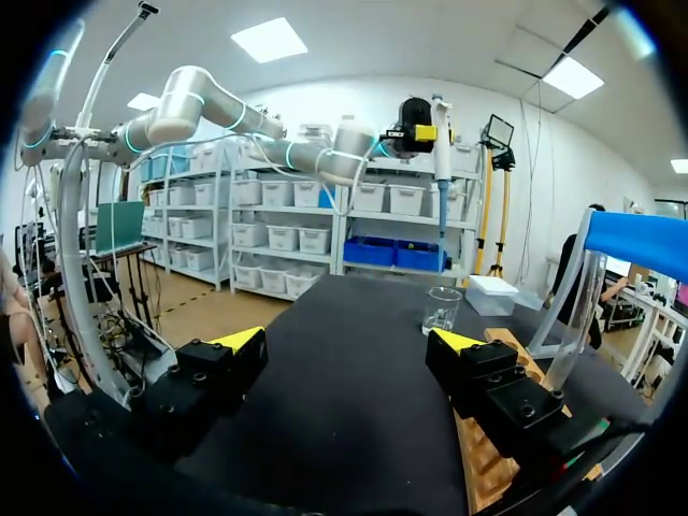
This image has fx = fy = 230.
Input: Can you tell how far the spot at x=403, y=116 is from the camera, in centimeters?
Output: 36.7 centimeters
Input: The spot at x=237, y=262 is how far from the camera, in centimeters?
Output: 226.8 centimeters
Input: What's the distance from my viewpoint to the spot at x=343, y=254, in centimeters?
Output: 191.7 centimeters
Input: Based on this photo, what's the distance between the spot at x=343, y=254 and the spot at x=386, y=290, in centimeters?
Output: 130.8 centimeters
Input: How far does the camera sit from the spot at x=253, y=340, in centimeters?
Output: 9.4 centimeters
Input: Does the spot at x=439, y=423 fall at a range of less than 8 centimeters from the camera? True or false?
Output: false
